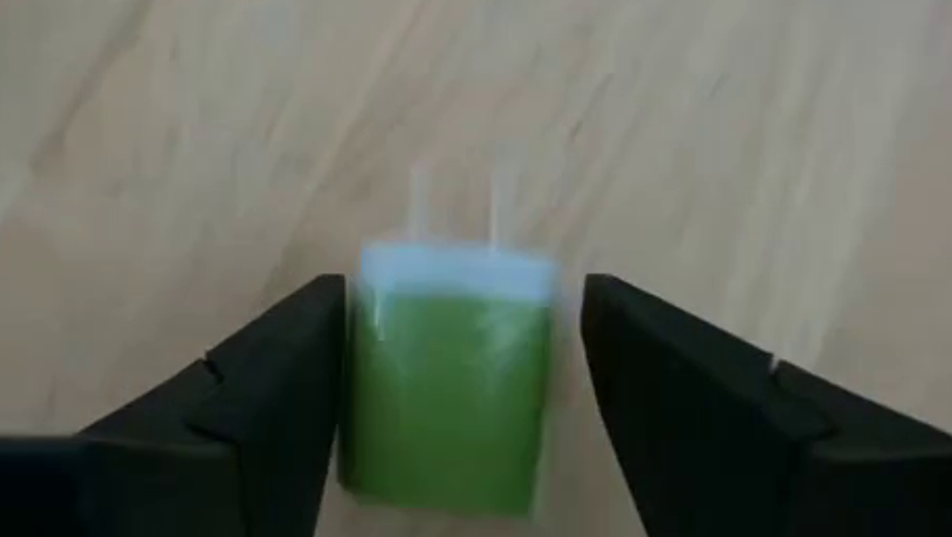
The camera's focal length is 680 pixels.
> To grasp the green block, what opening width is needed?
Around 1.1 inches.
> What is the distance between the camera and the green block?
Around 3.7 inches.
